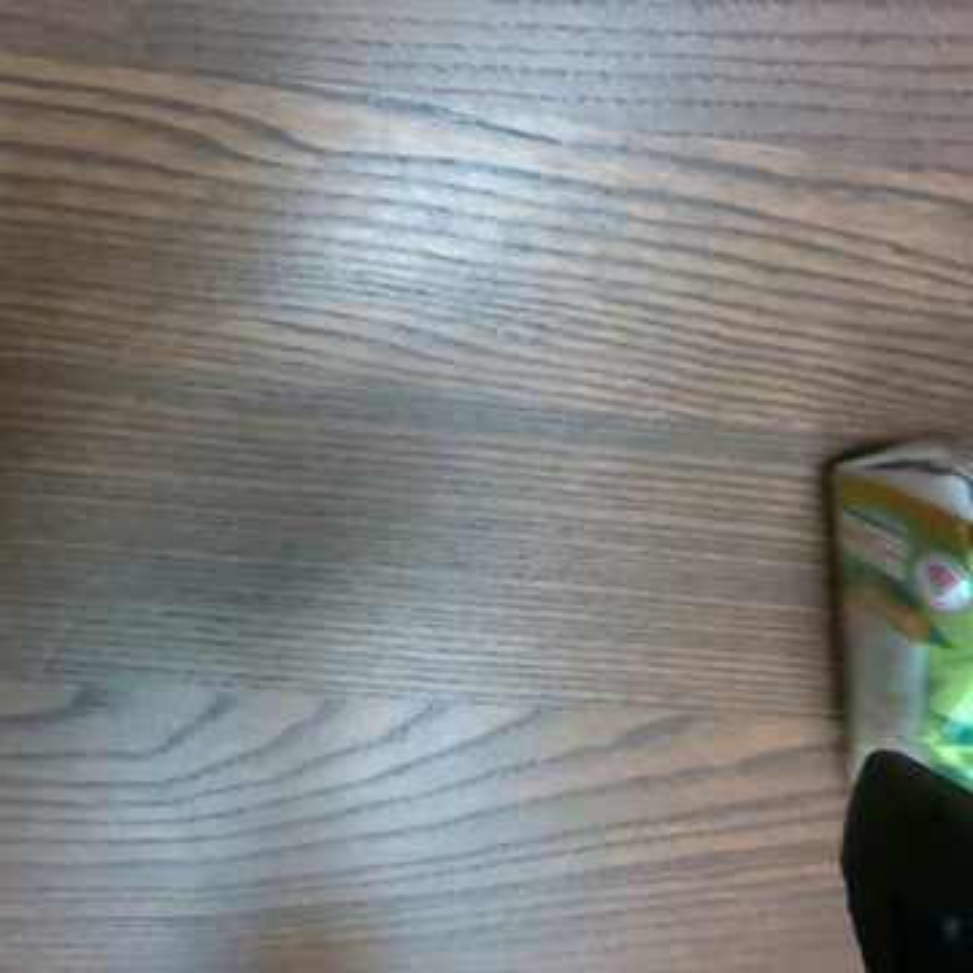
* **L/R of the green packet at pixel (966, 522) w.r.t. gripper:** right
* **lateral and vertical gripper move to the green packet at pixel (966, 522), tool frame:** 15.2cm right / 3.3cm down
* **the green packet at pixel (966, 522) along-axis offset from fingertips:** 12.5cm
